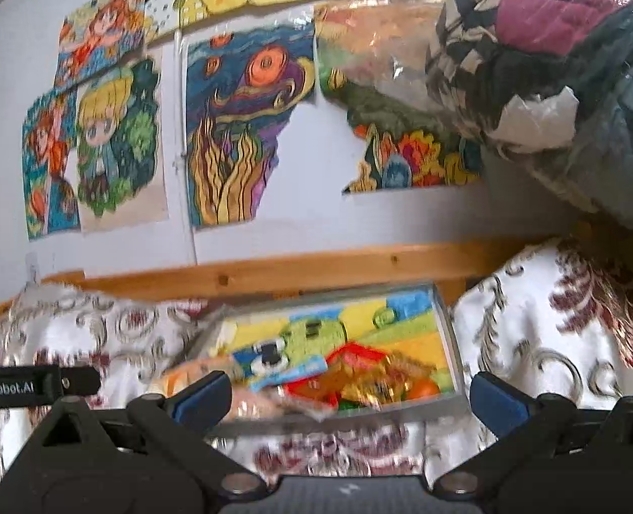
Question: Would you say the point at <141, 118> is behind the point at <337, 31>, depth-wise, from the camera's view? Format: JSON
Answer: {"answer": true}

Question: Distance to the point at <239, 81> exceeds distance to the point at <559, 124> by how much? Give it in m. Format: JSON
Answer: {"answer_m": 0.348}

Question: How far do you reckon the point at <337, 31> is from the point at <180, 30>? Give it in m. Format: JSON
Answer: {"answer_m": 0.324}

